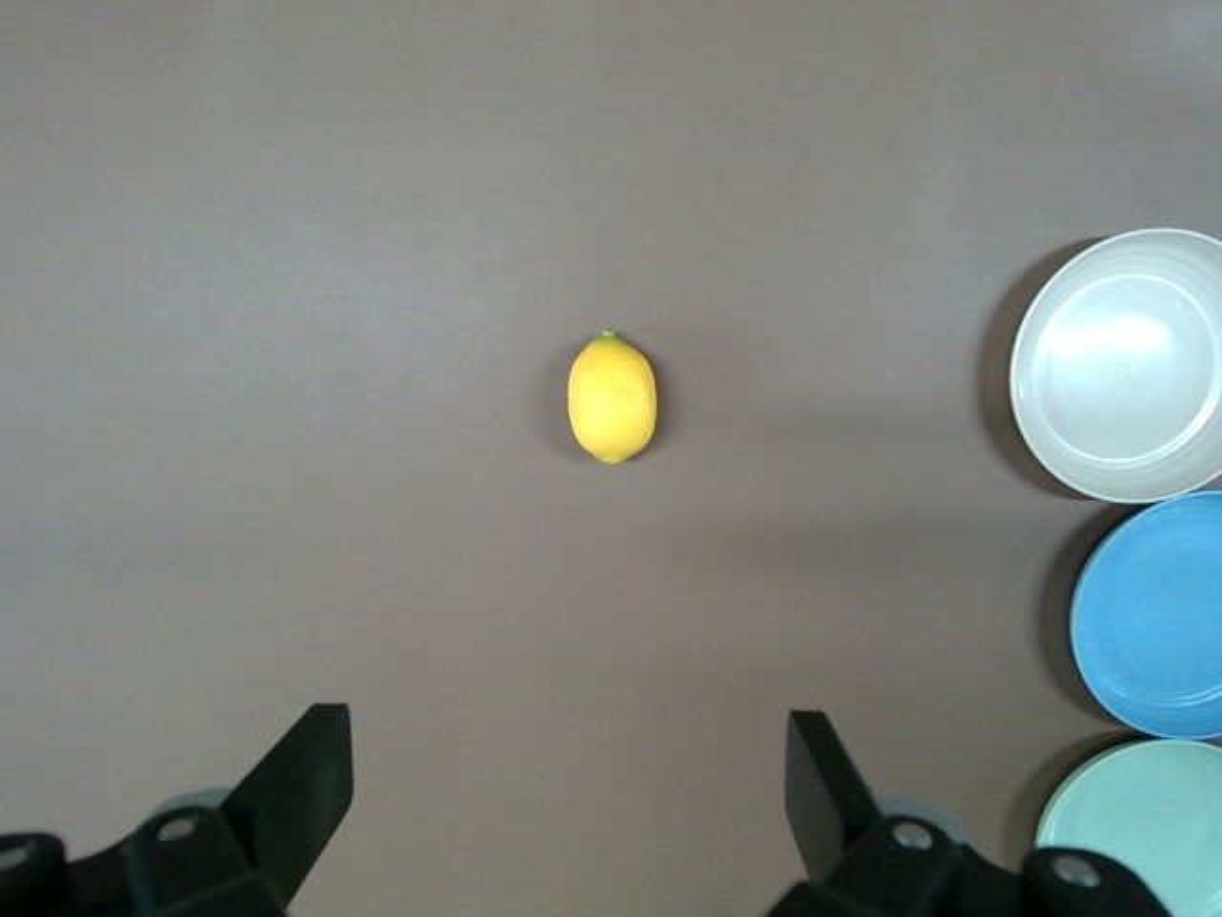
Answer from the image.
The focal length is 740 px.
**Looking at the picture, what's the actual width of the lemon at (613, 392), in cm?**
It's about 6.1cm across.

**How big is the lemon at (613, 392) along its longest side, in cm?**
About 9.4cm, I think.

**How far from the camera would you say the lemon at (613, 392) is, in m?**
It's 0.502m away.

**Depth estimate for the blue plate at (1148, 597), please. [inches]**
The camera is 22.7in from the blue plate at (1148, 597).

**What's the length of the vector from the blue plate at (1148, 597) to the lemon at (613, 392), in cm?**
About 45.3cm apart.

